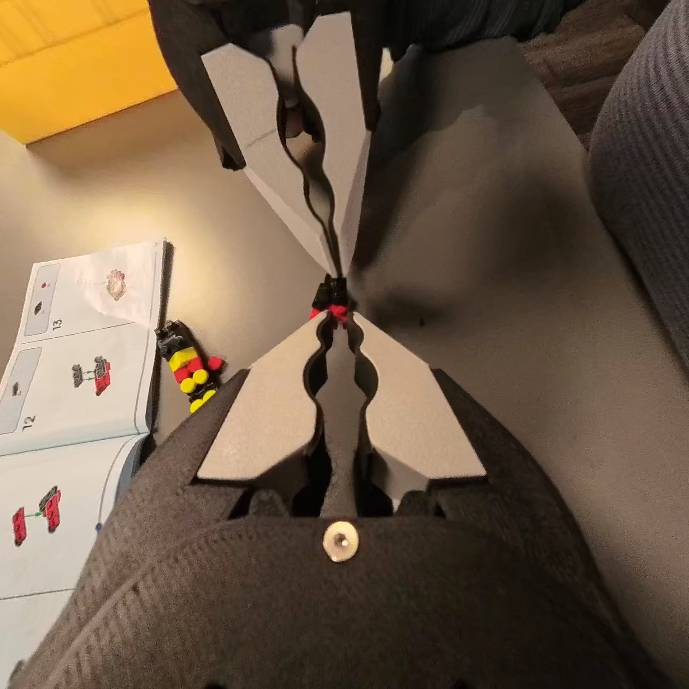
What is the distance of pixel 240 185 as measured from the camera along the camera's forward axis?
21.9 centimetres

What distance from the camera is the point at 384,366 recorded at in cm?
9.8

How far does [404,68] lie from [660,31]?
0.546ft

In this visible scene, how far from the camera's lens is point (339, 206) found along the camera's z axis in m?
0.135

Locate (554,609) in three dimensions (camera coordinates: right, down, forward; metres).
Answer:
(0.031, 0.039, 0.043)

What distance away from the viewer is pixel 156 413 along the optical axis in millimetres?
168

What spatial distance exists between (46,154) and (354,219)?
0.315m

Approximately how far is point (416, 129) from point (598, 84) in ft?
4.928

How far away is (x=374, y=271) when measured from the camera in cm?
18.1

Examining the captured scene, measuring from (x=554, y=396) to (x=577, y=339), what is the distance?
3.4cm

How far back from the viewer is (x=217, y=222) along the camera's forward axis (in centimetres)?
20.9

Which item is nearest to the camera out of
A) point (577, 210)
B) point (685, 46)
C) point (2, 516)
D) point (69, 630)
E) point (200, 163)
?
point (69, 630)

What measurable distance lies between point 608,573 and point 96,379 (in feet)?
0.908

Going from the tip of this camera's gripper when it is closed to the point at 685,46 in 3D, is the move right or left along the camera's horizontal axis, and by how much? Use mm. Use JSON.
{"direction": "right", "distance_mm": 140}

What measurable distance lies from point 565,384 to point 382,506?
0.110m

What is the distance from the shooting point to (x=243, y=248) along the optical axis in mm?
199

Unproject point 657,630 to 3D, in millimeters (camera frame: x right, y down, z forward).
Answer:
(122, 111, 113)

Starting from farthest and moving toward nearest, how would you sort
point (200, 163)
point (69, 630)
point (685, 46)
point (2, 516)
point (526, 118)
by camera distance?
point (200, 163), point (526, 118), point (2, 516), point (685, 46), point (69, 630)

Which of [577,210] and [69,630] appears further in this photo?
[577,210]

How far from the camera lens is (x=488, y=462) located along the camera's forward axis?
68 millimetres

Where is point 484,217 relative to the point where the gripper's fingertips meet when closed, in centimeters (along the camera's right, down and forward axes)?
(8.9, -6.6, 3.2)

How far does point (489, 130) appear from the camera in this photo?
0.681 ft

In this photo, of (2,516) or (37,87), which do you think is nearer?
(2,516)

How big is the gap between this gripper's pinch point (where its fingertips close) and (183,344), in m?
0.096

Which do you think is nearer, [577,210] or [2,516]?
[2,516]

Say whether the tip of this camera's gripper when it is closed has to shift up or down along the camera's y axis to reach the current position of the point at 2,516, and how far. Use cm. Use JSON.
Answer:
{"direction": "down", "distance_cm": 9.9}

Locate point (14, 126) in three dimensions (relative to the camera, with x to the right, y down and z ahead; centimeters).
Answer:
(-28.4, -18.8, 25.0)
